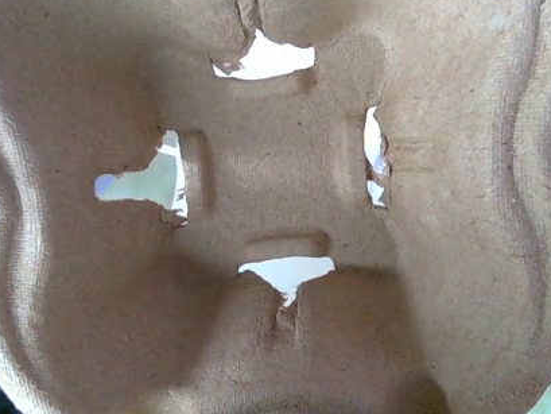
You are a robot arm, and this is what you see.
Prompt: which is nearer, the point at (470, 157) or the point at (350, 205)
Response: The point at (470, 157).

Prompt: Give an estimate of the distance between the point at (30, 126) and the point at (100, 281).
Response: 29 mm.

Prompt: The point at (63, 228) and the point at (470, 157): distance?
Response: 68 mm.

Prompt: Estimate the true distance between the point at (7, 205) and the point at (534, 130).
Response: 80 mm.

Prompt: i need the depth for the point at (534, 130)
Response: 77 mm.

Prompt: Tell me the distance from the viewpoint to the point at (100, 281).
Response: 95 mm.

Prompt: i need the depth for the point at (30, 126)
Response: 85 mm.

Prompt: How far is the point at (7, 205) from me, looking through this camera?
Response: 82 mm.

